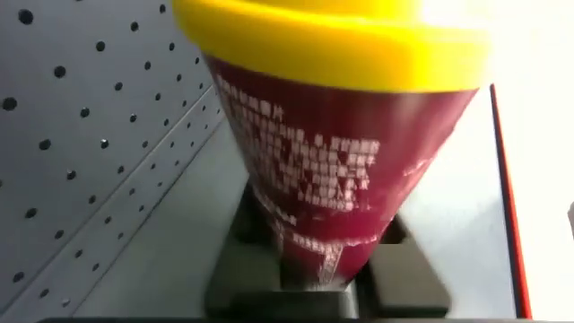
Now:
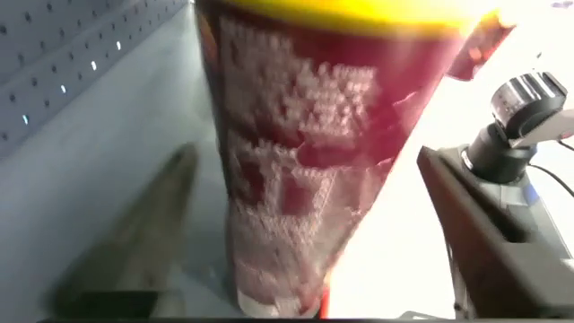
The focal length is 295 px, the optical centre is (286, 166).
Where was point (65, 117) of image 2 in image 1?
[205, 157]
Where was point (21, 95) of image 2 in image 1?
[176, 140]
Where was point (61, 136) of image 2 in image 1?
[206, 183]
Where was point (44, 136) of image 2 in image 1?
[189, 182]
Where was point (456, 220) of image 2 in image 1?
on the gripper
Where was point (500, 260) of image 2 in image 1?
on the gripper
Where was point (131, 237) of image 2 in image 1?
on the gripper
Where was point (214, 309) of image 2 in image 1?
out of view
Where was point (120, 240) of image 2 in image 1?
on the gripper
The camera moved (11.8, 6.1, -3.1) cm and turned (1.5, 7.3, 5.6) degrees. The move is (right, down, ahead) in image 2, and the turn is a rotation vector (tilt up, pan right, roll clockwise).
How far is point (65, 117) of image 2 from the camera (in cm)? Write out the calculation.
Match in image 1: (205, 157)
Lens distortion: small
Without the rotation = (205, 157) rotated by (-1.5, -7.3, -5.6) degrees = (163, 175)
Disparity in x = 163 − 65 = 98 px
Pixels from centre = 163 − 286 = -123 px
Depth = (focal length × move right − pixels from centre × move ahead) ÷ disparity = (295 × 11.8 − (-123) × (-3.1)) ÷ 98 = (3481 − 381.3) ÷ 98 = 3099.7 ÷ 98 = 31.6 cm
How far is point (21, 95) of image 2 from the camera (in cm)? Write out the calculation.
Match in image 1: (176, 140)
Lens distortion: small
Without the rotation = (176, 140) rotated by (-1.5, -7.3, -5.6) degrees = (129, 160)
Disparity in x = 129 − 21 = 108 px
Pixels from centre = 129 − 286 = -157 px
Depth = (focal length × move right − pixels from centre × move ahead) ÷ disparity = (295 × 11.8 − (-157) × (-3.1)) ÷ 108 = (3481 − 486.7) ÷ 108 = 2994.3 ÷ 108 = 27.7 cm
